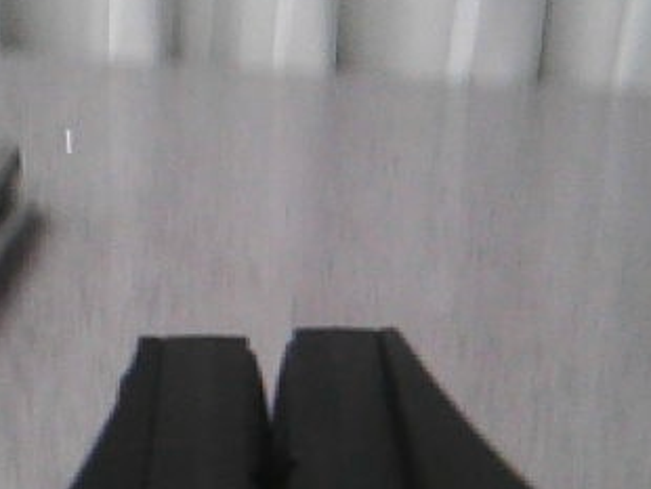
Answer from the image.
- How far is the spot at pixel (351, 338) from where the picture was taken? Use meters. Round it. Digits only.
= 0.11
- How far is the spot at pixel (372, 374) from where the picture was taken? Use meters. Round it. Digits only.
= 0.10
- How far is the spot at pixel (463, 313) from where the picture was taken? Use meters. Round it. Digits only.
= 0.44
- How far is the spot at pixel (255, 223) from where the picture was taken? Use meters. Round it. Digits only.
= 0.51
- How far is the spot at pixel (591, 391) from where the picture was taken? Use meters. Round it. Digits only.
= 0.40
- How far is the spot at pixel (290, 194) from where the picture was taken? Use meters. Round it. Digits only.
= 0.55
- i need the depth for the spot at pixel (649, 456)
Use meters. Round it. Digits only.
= 0.36
